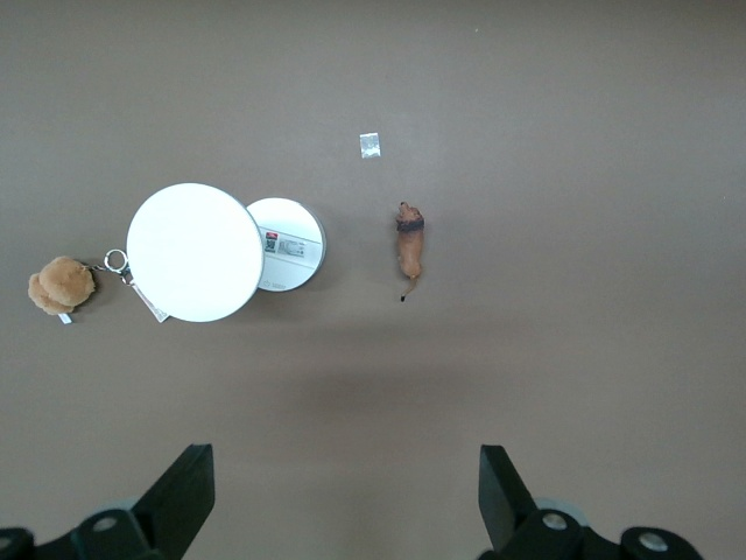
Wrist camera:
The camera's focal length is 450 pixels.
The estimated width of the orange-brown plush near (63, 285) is 3.1 in.
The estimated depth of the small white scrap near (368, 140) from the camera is 22.8 in.
